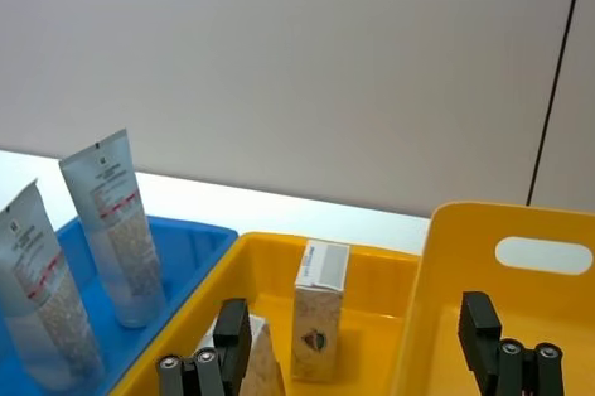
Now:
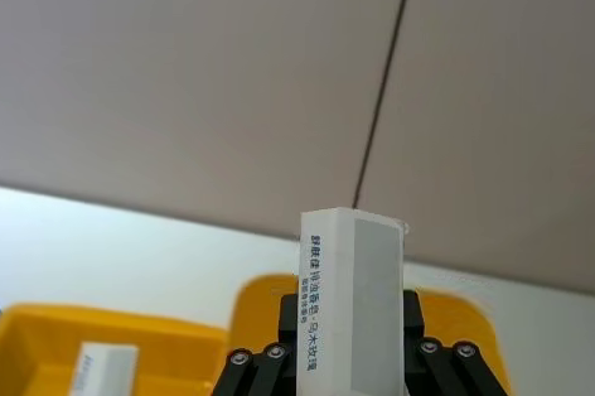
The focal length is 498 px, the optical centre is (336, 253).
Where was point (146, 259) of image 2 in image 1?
[339, 233]
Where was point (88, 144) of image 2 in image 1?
[297, 141]
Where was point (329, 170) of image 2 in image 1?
[503, 146]
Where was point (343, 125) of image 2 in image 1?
[517, 98]
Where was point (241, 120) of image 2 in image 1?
[424, 104]
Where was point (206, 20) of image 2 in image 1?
[399, 19]
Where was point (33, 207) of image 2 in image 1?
[250, 198]
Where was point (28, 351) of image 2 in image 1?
[253, 276]
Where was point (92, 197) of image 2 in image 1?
[295, 190]
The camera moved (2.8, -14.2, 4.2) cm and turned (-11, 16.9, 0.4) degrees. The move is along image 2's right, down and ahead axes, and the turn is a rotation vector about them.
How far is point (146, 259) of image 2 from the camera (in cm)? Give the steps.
Match in image 1: (339, 233)
Lens distortion: small
With the camera's turn undone = (339, 233) rotated by (11, -16.9, -0.4) degrees = (185, 132)
Parallax in y = 132 - 259 = -127 px
Pixels from centre = 132 - 253 = -121 px
Depth = (focal length * move down - pixels from centre * move ahead) / parallax = (498 * (-14.2) - (-121) * 4.2) / (-127) = (-7071.6 - (-508.2)) / (-127) = -6563.4 / (-127) = 51.7 cm
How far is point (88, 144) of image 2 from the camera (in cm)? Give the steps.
Match in image 1: (297, 141)
Lens distortion: small
With the camera's turn undone = (297, 141) rotated by (11, -16.9, -0.4) degrees = (131, 22)
Parallax in y = 22 - 144 = -122 px
Pixels from centre = 22 - 253 = -231 px
Depth = (focal length * move down - pixels from centre * move ahead) / parallax = (498 * (-14.2) - (-231) * 4.2) / (-122) = (-7071.6 - (-970.2)) / (-122) = -6101.4 / (-122) = 50.0 cm
